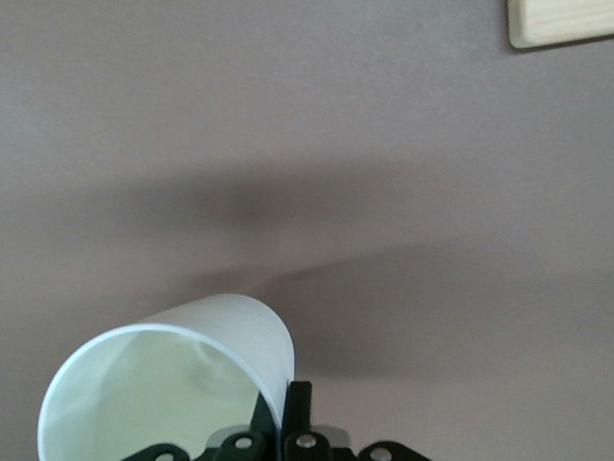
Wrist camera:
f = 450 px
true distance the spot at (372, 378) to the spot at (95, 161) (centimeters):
17.9
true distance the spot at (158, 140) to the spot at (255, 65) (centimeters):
5.8
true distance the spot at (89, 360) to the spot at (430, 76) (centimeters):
17.5
